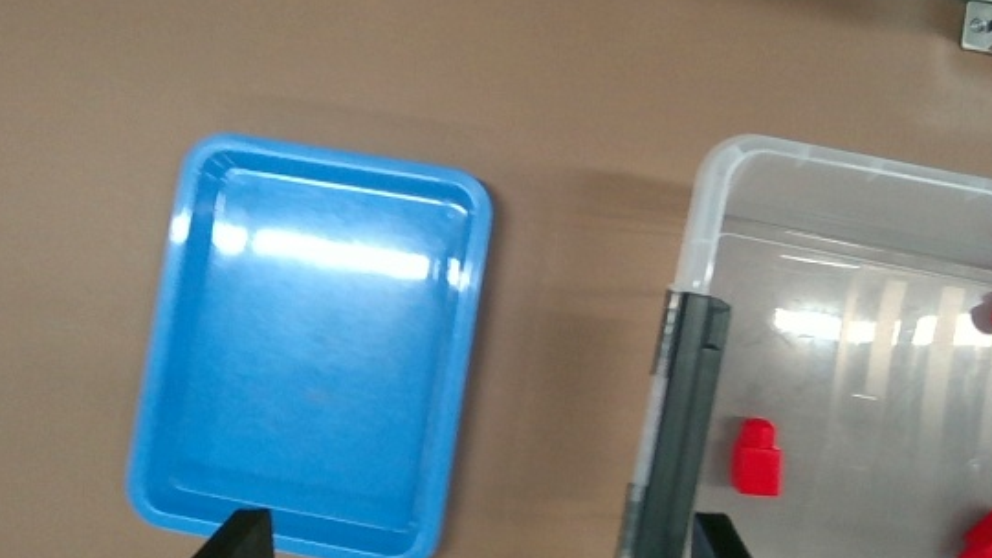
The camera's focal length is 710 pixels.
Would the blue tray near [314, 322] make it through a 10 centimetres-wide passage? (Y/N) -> N
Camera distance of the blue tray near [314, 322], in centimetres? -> 60.4
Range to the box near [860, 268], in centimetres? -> 57.7
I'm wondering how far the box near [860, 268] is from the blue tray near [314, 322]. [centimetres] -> 45.6
